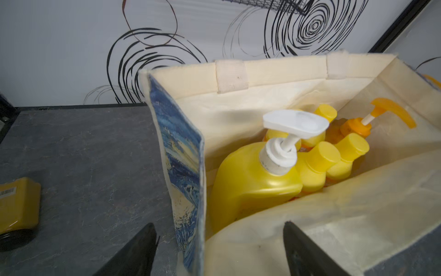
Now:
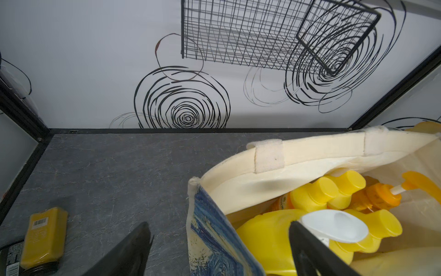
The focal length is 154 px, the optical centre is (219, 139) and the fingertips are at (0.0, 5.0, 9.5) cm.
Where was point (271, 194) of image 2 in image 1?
[241, 127]
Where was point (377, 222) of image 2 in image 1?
[347, 145]
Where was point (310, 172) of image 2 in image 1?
[278, 100]
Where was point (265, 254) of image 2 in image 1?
[237, 181]
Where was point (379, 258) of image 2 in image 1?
[350, 178]
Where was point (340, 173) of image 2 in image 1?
[314, 110]
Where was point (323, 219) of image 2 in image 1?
[286, 115]
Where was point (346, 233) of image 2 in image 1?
[307, 126]
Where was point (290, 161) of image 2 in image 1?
[254, 82]
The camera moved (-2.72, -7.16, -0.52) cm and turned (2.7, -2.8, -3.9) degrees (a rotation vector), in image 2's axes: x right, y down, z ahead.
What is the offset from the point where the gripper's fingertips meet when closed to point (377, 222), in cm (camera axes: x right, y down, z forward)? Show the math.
Match in image 1: (347, 145)
Lens distortion: small, but non-square pixels can throw off triangulation
Depth by eye ≈ 19.5 cm
Right of the camera ≈ 20.1 cm
Down from the camera ≈ 9.8 cm
From the fingertips = (right, down, depth) - fingertips = (20.1, 9.8, 19.5) - (0.0, 5.0, 9.5) = (20.1, 4.8, 10.0) cm
Between the fingers? no
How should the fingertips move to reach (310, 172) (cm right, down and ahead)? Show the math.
Match in image 1: (278, 100)
Lens distortion: small, but non-square pixels can throw off triangulation
Depth by eye ≈ 20.7 cm
Right of the camera ≈ 12.2 cm
Down from the camera ≈ 4.1 cm
From the fingertips = (right, down, depth) - fingertips = (12.2, 4.1, 20.7) - (0.0, 5.0, 9.5) = (12.2, -0.9, 11.2) cm
Between the fingers? no
